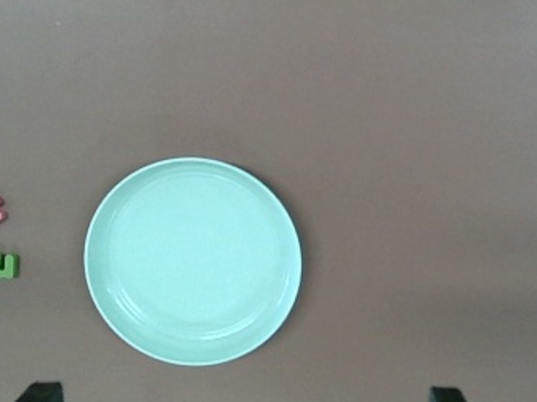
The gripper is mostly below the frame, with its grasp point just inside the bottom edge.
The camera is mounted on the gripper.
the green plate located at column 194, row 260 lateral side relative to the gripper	left
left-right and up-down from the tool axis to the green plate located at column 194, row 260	left 7.8 centimetres; down 6.9 centimetres
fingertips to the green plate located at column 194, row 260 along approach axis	41.9 centimetres
